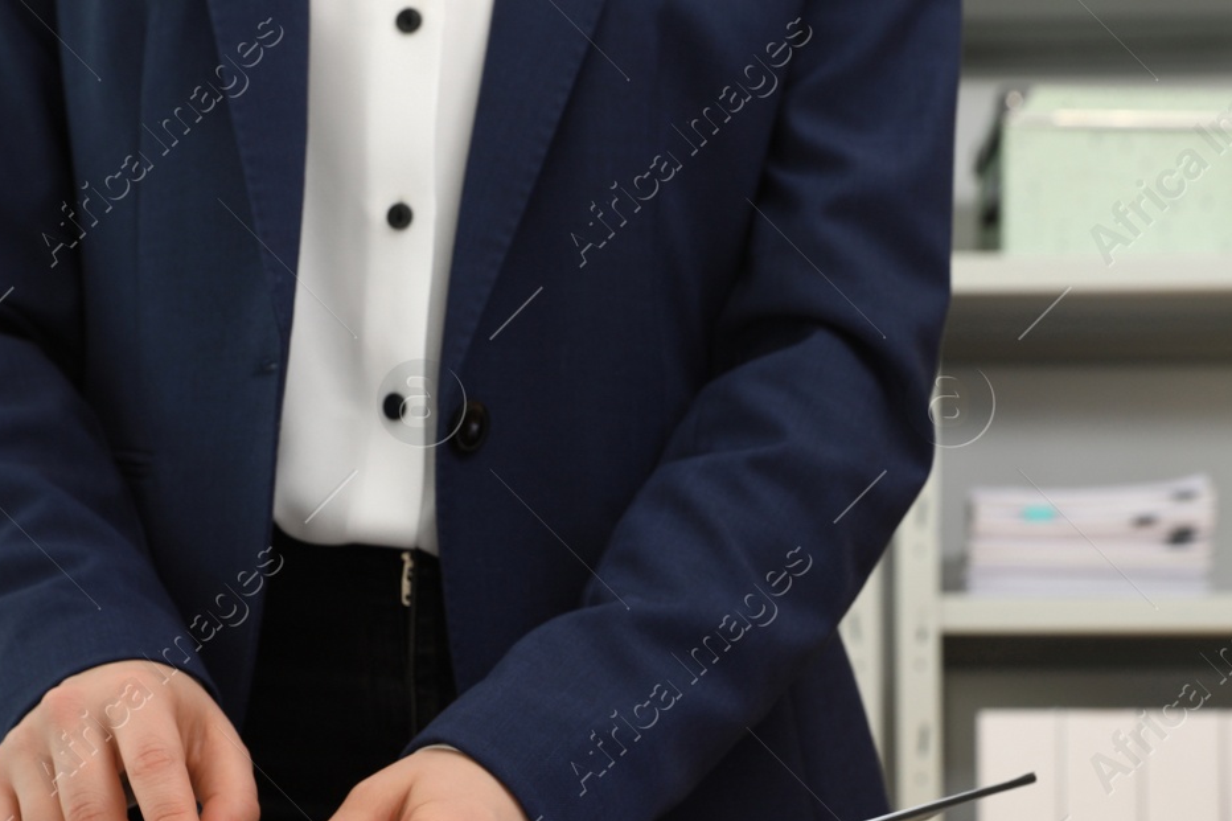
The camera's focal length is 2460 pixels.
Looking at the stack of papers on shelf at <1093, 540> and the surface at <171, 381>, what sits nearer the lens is the surface at <171, 381>.
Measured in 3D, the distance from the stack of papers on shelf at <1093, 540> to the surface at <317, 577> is 1.03 m.
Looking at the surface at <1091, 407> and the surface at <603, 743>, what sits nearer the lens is the surface at <603, 743>.
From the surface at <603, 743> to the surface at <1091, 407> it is 1.40 m.
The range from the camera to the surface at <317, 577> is 1.47 m.
